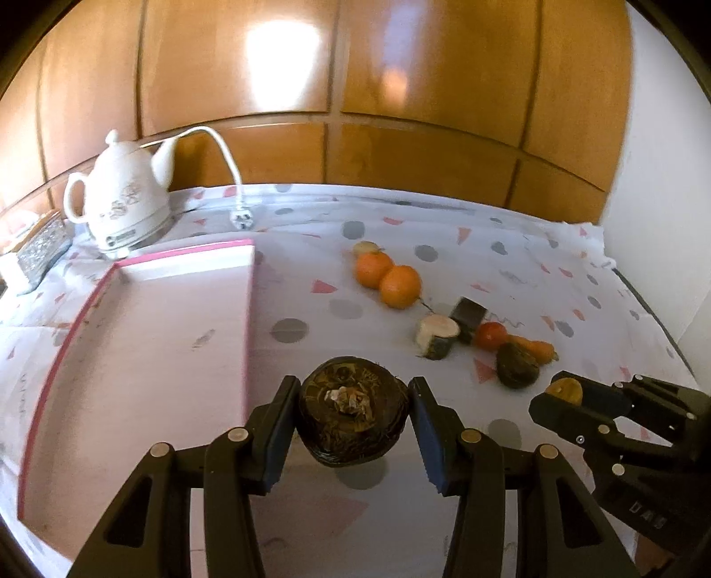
lens-to-pink tray at (x=133, y=338) distance (mm): 186
depth gap the surface at (x=194, y=140) vs the surface at (x=279, y=382) (mm): 181
camera depth of the dark brown round fruit at (x=353, y=411) (mm): 93
the surface at (x=474, y=108) depth from viewpoint (mm): 364
camera depth of the tomato at (x=489, y=336) (mm): 213
the surface at (x=447, y=412) → the tomato at (x=489, y=336) length (mm): 148
more distant of the surface at (x=588, y=333) / the surface at (x=447, y=412): surface at (x=588, y=333)
